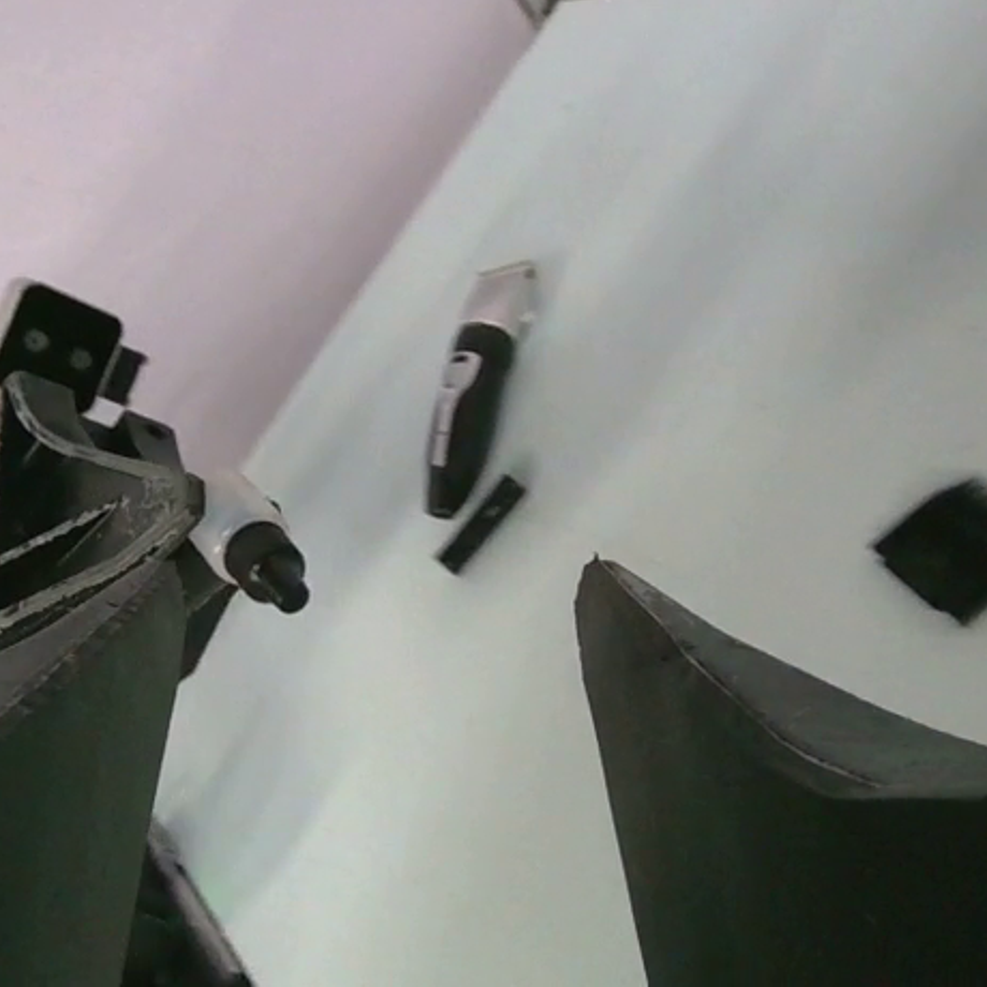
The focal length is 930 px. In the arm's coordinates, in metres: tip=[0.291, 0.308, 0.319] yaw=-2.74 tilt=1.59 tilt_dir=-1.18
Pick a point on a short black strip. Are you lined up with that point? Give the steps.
Short black strip: at (479, 526)
Going straight down, the gripper lands at: (922, 945)
Gap right in the image ≈ -0.151 m
Gap up in the image ≈ 0.242 m
Image right, in the arm's axes = (cos(yaw), sin(yaw)) = (cos(-2.74), sin(-2.74)) = (-0.920, -0.391)
Image up, in the arm's axes = (-sin(yaw), cos(yaw)) = (0.391, -0.920)
Move = gap right * image right + gap up * image up = -0.151 * (-0.920, -0.391) + 0.242 * (0.391, -0.920) = (0.234, -0.164) m
Target = tip + move = (0.291, 0.308) + (0.234, -0.164) = (0.525, 0.144) m
Distance to move = sqrt(0.234^2 + (-0.164)^2) = 0.286 m
Lined up (within 0.02 m)? 0.286 >= 0.02, so no
